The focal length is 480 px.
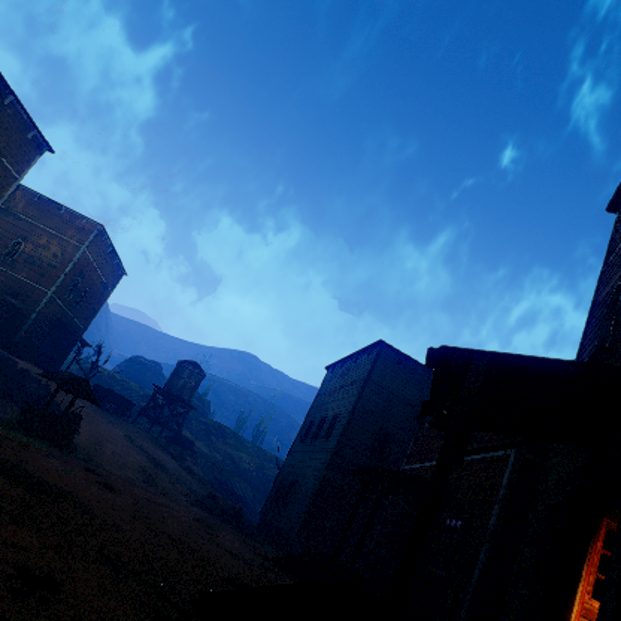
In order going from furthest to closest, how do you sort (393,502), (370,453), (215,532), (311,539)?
(370,453) > (311,539) > (393,502) > (215,532)

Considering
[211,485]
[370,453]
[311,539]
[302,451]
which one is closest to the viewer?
[311,539]

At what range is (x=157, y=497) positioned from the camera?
15.0 meters

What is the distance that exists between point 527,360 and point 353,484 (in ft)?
55.4

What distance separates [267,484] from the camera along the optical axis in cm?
4803

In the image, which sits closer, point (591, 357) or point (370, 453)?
point (591, 357)

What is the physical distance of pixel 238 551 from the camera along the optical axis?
11934 mm

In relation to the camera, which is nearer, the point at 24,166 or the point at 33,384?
the point at 24,166

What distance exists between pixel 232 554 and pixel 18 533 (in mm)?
7441

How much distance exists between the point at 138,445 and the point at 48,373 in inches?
553

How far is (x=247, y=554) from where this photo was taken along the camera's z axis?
40.6 ft

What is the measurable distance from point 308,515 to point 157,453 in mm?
14052

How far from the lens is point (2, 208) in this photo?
1332 inches

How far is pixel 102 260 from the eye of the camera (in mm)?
36989

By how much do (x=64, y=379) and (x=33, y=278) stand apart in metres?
21.0

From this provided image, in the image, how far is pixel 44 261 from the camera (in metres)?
32.9

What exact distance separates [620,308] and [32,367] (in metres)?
27.2

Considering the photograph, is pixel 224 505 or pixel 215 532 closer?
pixel 215 532

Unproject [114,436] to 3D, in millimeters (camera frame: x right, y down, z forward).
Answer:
(-10896, 7053, 25392)

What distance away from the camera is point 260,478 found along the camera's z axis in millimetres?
47789

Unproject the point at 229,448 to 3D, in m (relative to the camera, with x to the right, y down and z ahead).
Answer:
(-8.89, 15.03, 49.97)

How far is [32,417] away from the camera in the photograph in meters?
14.7

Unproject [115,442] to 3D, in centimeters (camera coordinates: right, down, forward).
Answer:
(-1037, 708, 2433)
